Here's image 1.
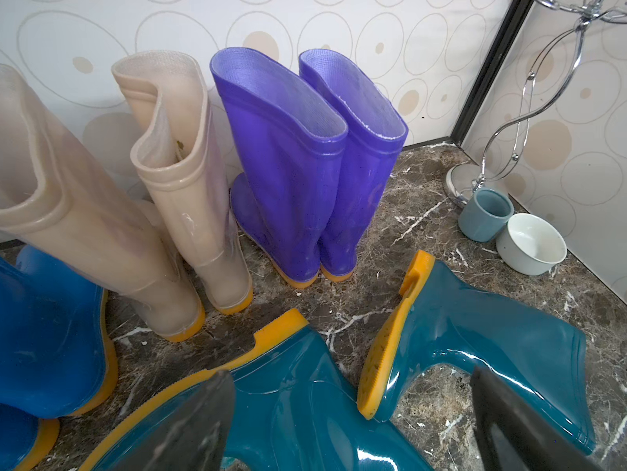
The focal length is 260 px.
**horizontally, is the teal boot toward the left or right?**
Right

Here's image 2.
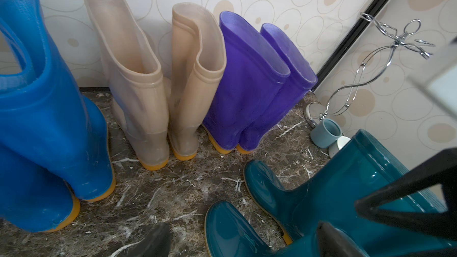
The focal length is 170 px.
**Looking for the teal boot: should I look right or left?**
Right

